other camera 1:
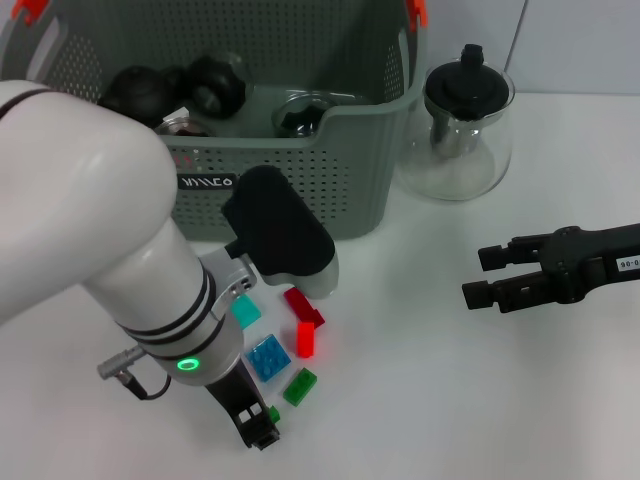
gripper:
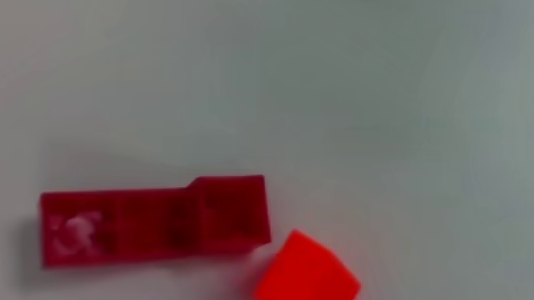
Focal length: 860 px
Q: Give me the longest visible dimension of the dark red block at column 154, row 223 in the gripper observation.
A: 4.8 cm
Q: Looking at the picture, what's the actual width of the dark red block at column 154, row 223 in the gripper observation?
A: 1.6 cm
